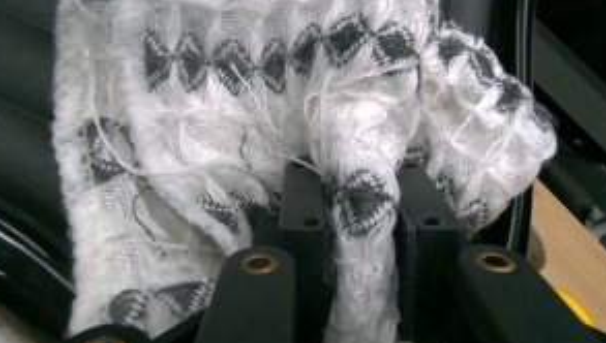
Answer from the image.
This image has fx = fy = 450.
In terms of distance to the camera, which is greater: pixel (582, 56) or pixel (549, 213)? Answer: Pixel (582, 56)
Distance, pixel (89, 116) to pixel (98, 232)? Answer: 31 mm
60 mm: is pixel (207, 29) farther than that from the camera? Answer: Yep
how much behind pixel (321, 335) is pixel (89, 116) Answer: 34 mm
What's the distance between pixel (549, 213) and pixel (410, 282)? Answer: 340 mm
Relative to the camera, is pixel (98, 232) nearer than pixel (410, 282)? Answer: Nope
